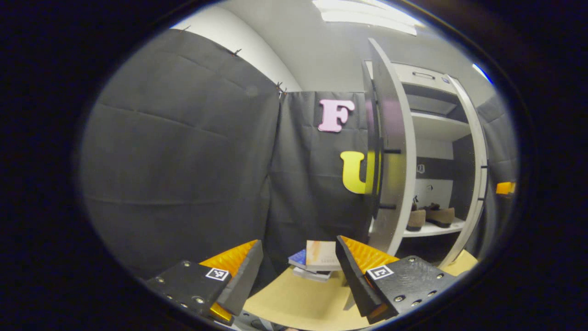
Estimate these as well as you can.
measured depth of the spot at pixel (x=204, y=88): 23 in.
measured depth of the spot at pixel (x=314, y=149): 40 in.
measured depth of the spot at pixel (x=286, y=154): 41 in.
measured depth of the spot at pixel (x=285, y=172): 41 in.
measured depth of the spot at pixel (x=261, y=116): 39 in.
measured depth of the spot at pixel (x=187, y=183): 22 in.
